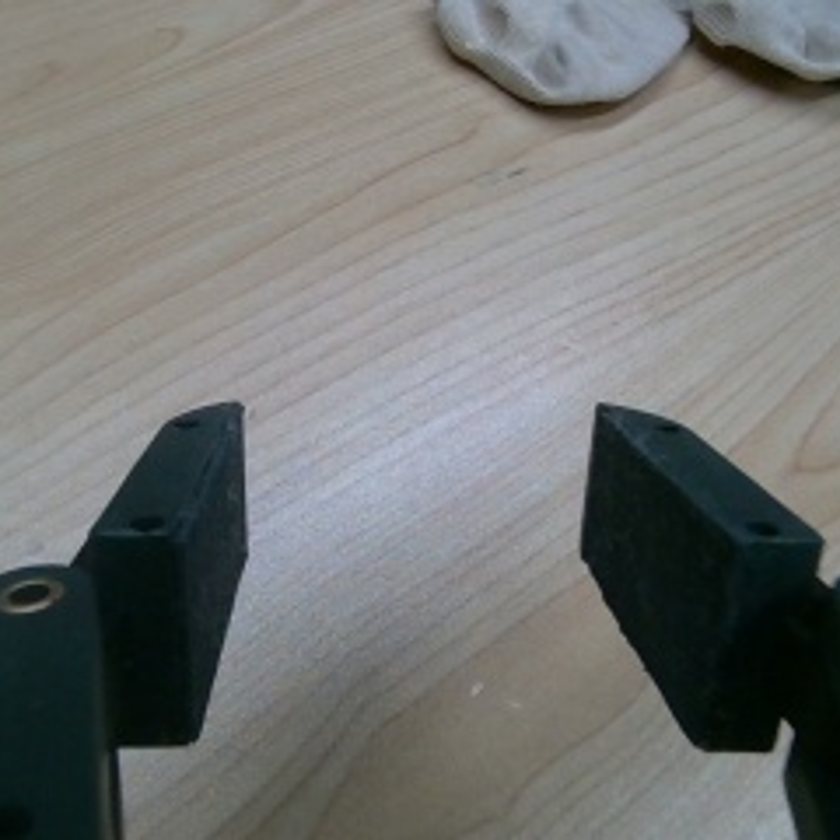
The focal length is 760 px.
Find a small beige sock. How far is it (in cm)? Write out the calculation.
Pixel: (568, 50)
Edge pixels: (453, 52), (677, 52)
Apparent size = 677 − 453 = 224 px
Physical size ≈ 7.2 cm
Distance from the camera = focal length × physical size / apparent size = 760 × 7.2 / 224 = 24.4 cm
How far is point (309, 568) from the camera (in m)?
0.15
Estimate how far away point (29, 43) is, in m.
0.24
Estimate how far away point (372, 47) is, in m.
0.25
